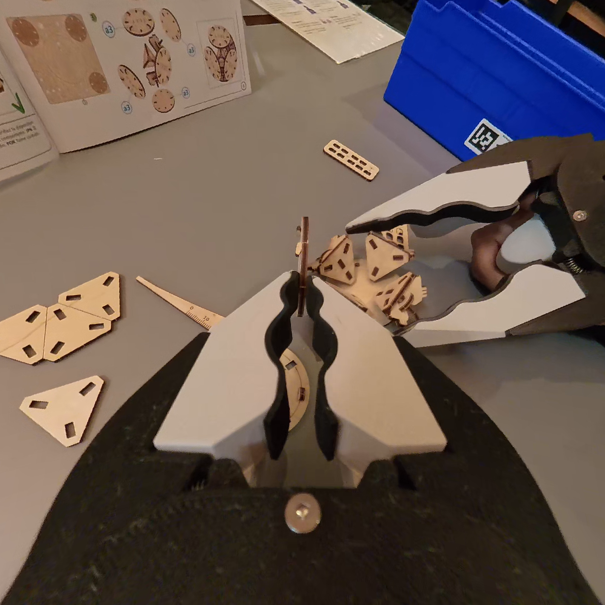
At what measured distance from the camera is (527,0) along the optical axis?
1.18 metres

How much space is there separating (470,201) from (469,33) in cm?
23.5

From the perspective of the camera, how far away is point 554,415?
210 mm

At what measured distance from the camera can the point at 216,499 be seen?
0.05m

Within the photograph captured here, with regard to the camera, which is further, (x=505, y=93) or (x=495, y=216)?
(x=505, y=93)

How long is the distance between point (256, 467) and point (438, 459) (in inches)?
4.14

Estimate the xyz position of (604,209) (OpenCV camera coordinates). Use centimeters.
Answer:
(14.8, -4.5, 14.7)

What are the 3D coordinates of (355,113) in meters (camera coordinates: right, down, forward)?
(0.059, -0.209, 0.340)

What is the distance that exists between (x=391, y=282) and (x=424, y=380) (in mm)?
115

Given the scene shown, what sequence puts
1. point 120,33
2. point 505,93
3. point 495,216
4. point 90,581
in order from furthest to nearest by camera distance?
point 505,93, point 120,33, point 495,216, point 90,581

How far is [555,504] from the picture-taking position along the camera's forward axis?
178 mm

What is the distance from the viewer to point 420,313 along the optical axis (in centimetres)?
22.3

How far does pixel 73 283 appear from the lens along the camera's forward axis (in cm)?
16.2

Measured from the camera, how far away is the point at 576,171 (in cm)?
15.3

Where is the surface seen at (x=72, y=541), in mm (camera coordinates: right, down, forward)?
(-38, 39, 50)

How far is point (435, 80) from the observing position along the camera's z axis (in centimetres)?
32.7

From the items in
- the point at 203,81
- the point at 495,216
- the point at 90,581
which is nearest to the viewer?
the point at 90,581

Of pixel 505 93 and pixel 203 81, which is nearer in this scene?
pixel 203 81

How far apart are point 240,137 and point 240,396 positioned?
251 mm

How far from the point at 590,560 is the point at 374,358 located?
0.21 metres

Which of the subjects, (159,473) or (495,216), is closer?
(159,473)

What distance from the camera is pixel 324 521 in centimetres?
4.9

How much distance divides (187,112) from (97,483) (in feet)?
0.91
